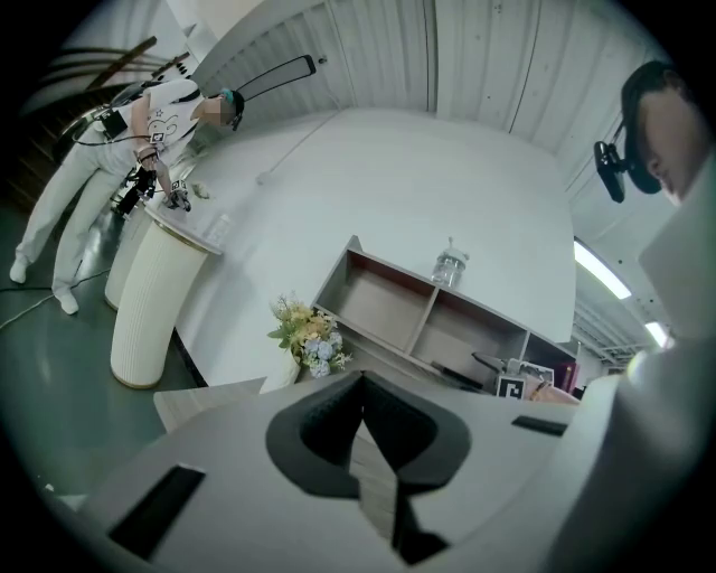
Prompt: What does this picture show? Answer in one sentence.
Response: It is a wide-angle view from a gripper in a white-walled room, with shelving and flowers ahead and people at both sides.

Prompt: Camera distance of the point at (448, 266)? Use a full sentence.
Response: The distance from the camera to the point at (448, 266) is 47.1 cm.

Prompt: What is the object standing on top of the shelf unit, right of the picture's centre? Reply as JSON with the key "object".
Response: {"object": "clear jar with a lid"}

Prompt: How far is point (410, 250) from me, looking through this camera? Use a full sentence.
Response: In this image, the depth of point (410, 250) is roughly 63.0 cm.

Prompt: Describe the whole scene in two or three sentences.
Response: A black-tipped gripper fills the bottom of a fisheye view of a room with white walls and a green floor. Ahead are a grey open shelf unit with a clear jar on top and a bunch of artificial-looking flowers in a white vase. A person in white leans over a ribbed white pedestal table on the left, and another person wearing a dark cap and a head-mounted device is at the upper right.

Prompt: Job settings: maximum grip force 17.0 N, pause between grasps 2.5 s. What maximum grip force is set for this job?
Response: The maximum grip force is set to 17.0 N.

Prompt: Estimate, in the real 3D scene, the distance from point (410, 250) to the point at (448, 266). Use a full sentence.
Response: Between point (410, 250) and the point at (448, 266), the distance is 19.3 cm.

